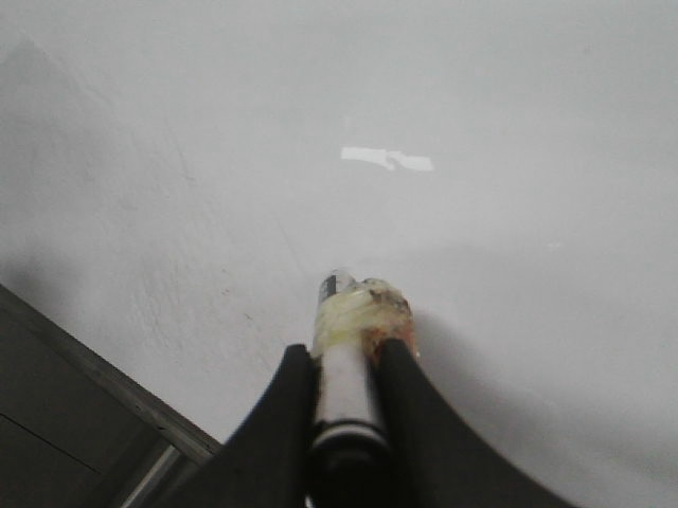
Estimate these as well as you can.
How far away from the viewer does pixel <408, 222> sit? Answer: The camera is 19.1 centimeters from pixel <408, 222>.
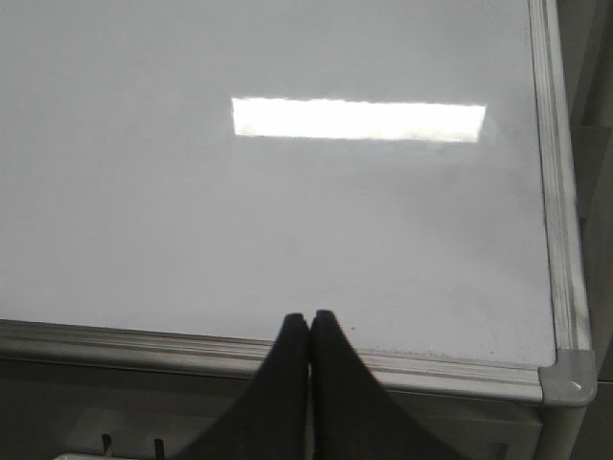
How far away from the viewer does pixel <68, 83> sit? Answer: The camera is 32.9 centimeters from pixel <68, 83>.
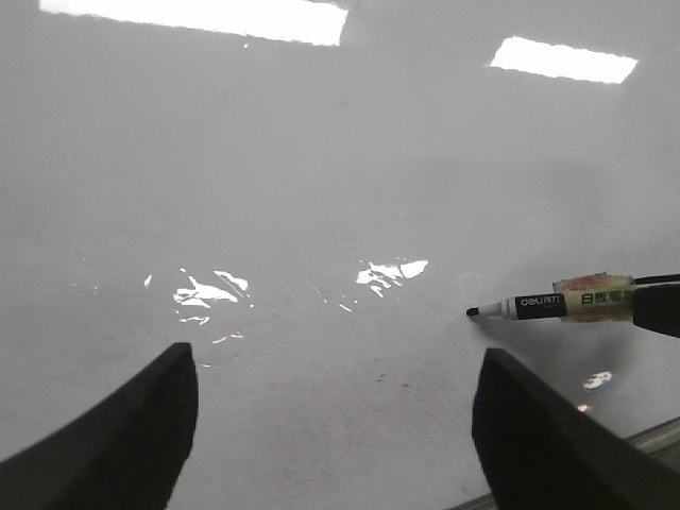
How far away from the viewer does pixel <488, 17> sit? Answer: The camera is 35.2 centimeters from pixel <488, 17>.
